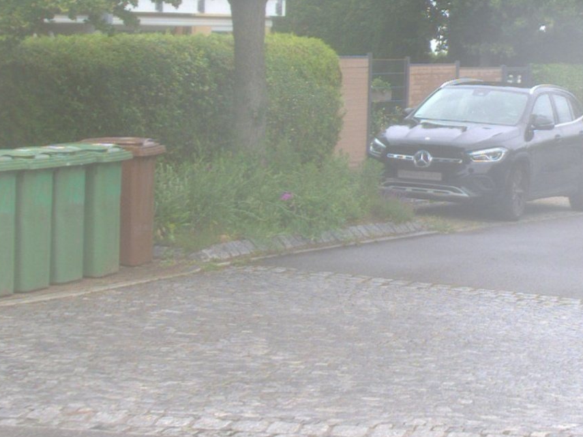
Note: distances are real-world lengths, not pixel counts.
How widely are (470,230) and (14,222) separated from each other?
9.10 metres

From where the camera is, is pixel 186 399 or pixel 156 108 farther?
pixel 156 108

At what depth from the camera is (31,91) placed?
959 inches

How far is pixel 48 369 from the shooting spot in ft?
45.2

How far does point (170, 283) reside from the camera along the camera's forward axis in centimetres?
1878

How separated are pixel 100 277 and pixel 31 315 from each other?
2.17m

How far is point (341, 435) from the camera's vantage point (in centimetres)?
1127

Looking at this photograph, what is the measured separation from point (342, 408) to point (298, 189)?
10.6 meters

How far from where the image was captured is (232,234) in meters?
20.8

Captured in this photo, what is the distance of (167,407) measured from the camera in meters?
12.2

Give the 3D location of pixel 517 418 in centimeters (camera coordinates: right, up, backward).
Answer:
(116, -102, -1196)

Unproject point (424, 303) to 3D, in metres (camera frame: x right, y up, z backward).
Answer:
(1.06, -0.67, -18.52)

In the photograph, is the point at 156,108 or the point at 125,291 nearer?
the point at 125,291

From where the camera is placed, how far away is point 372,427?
1141 centimetres

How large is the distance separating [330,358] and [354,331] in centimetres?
156

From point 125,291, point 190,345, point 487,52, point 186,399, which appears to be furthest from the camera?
point 487,52

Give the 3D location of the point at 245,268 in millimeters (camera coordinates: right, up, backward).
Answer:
(-394, -424, -20007)

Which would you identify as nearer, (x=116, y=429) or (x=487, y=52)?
(x=116, y=429)

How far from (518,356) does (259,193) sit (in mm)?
7034

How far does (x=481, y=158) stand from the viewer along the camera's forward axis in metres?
27.0

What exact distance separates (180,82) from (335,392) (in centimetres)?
1411

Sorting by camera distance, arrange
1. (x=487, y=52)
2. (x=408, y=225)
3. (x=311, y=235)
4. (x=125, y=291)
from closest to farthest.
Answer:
(x=125, y=291) → (x=311, y=235) → (x=408, y=225) → (x=487, y=52)

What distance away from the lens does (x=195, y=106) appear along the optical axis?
2696 cm
